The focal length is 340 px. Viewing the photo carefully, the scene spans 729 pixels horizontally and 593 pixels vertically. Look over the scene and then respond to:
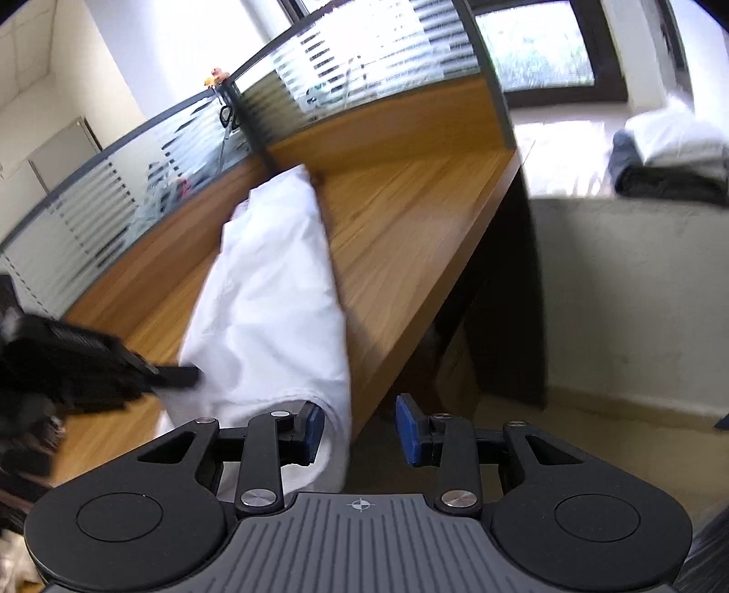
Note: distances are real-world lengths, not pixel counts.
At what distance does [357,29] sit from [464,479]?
28.17 inches

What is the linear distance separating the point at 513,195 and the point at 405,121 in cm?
24.0

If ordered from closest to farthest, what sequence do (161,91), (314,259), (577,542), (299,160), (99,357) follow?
(577,542) < (99,357) < (314,259) < (299,160) < (161,91)

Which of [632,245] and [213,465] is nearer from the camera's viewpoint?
[213,465]

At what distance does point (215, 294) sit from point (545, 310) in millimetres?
667

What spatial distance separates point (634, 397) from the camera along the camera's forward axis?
674 millimetres

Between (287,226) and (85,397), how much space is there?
36.8 centimetres

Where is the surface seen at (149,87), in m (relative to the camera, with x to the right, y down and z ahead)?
(-0.953, -1.022, 1.061)

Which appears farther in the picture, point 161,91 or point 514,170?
point 161,91

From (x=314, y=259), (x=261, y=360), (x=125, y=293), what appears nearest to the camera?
(x=261, y=360)

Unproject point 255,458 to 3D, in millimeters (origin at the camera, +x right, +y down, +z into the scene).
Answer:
(-23, 32, 68)

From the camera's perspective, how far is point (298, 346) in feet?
0.884

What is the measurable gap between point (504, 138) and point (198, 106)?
71.2 centimetres

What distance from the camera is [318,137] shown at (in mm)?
694

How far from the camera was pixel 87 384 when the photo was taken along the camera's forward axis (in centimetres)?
17.2

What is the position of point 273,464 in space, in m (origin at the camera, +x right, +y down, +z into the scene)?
(-0.018, 0.032, 0.066)

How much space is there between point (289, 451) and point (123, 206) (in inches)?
29.53

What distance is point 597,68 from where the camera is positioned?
835 millimetres

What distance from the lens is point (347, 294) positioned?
0.344m

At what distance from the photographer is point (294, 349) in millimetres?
269

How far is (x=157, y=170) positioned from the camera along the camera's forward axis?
630 mm

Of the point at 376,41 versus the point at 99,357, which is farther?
the point at 376,41
